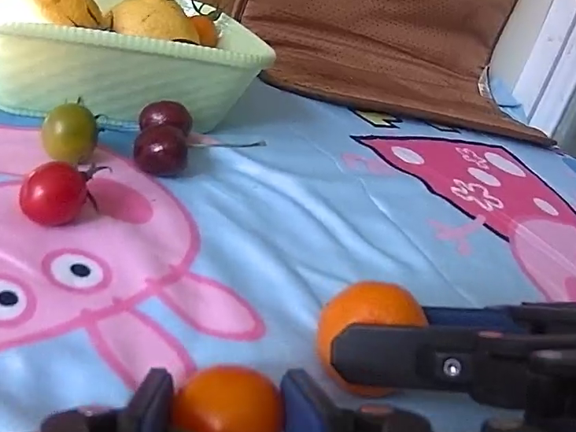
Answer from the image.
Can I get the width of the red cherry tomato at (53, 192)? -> The red cherry tomato at (53, 192): about 2.5 cm.
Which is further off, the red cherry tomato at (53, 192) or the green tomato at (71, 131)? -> The green tomato is farther.
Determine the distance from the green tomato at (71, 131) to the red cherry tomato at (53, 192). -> About 5.0 cm apart.
